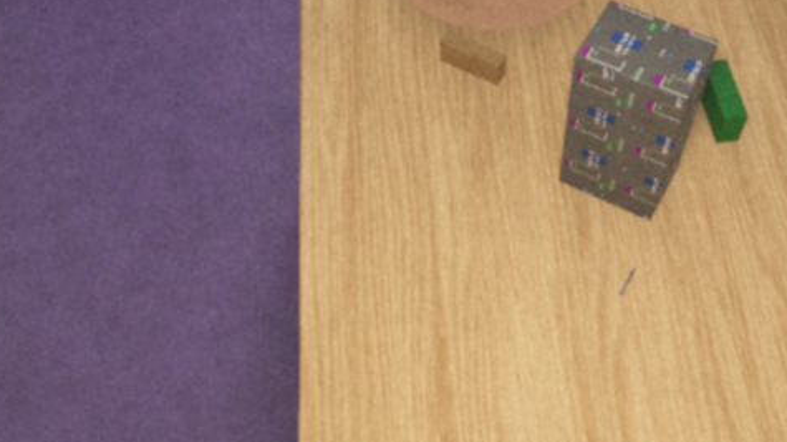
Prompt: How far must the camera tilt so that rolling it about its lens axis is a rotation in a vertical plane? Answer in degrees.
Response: 59°

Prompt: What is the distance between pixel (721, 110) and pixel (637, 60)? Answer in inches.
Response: 7.1 inches

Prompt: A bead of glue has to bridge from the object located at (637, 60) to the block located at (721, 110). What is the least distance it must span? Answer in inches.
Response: 1.9 inches

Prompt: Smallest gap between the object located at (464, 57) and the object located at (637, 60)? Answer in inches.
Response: 4.1 inches

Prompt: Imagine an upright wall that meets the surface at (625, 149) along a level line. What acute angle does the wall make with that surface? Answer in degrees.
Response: 0°

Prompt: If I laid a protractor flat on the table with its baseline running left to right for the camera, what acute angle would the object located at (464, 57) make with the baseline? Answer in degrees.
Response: 33°

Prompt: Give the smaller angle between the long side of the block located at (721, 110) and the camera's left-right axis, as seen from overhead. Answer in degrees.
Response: 84°

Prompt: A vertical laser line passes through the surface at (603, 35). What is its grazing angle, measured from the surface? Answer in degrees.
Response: 90°

